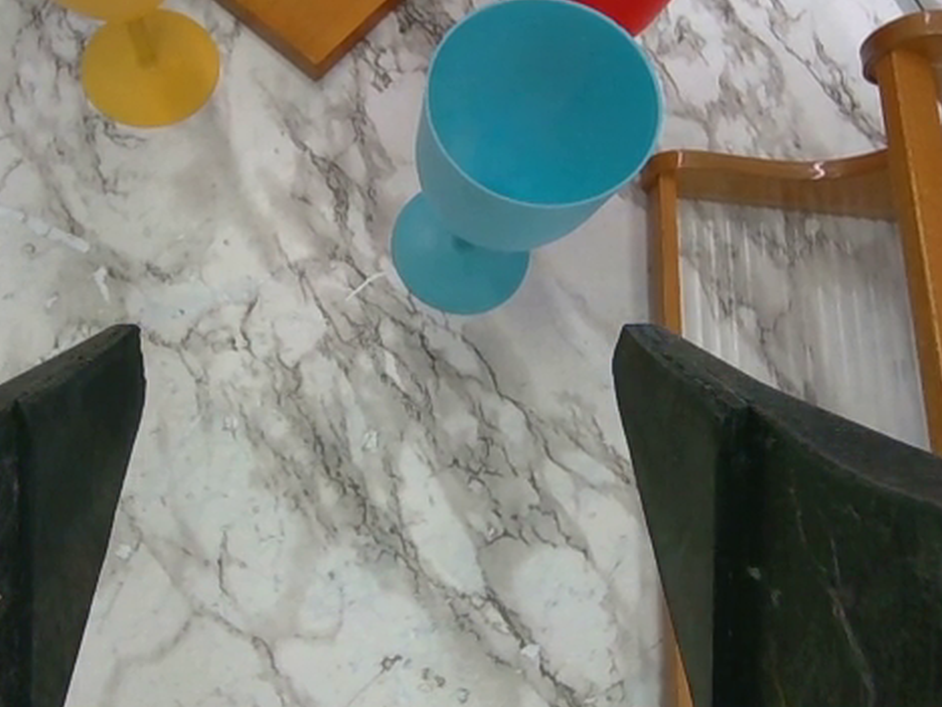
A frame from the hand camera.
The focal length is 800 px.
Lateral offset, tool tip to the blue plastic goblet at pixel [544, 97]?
6.1 centimeters right

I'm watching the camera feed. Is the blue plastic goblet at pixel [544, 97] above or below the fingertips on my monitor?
above

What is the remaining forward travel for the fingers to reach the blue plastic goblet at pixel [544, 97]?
~16.8 centimeters

